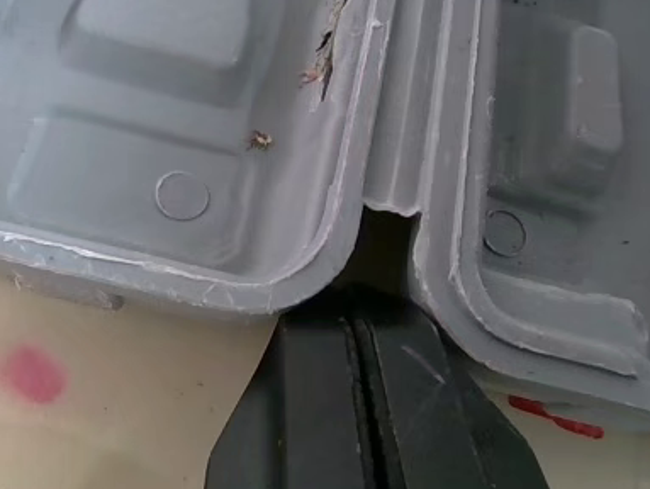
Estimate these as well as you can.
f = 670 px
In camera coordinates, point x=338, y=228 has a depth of 8 centimetres.
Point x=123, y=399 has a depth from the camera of 9 centimetres.
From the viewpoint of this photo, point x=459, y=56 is 9 centimetres away.
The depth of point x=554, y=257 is 10 centimetres.
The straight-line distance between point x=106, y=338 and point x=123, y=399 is 1 centimetre.
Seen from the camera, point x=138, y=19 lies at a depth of 10 centimetres.
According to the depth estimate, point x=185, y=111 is 10 centimetres from the camera.
